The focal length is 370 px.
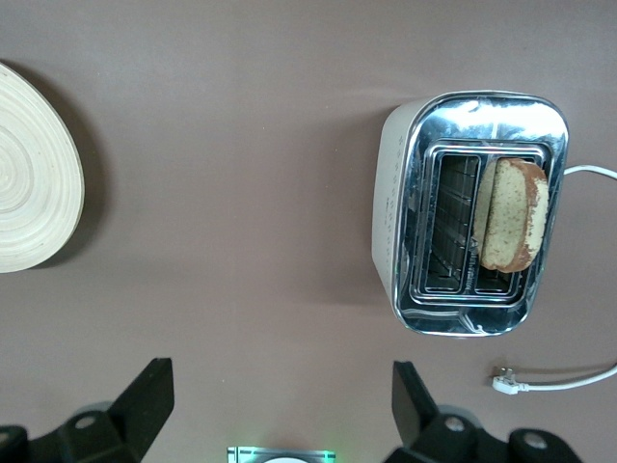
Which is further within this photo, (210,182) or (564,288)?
(564,288)

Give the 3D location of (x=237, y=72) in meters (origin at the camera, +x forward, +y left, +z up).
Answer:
(0.495, 0.098, 0.214)

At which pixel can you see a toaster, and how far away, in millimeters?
(452,222), 411 millimeters

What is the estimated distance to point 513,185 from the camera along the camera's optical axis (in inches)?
12.91

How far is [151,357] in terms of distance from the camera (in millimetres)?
621

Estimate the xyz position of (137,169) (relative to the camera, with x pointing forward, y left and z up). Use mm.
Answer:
(534, 250, 92)

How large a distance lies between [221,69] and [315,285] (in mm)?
335

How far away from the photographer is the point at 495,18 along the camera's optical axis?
18.63 inches

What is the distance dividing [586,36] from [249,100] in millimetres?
447

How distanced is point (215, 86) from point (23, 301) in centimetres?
46.4

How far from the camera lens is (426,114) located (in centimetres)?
33.7

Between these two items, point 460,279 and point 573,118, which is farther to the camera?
point 573,118

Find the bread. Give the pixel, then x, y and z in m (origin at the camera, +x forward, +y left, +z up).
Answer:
(510,214), at (0.331, -0.178, 0.017)

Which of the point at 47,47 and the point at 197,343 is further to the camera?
the point at 197,343

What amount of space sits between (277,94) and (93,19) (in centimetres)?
25.5

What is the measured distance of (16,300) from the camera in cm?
59.4

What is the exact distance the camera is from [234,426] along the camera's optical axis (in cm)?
66.2

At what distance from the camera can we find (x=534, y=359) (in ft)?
2.01

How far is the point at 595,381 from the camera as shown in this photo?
2.034 ft
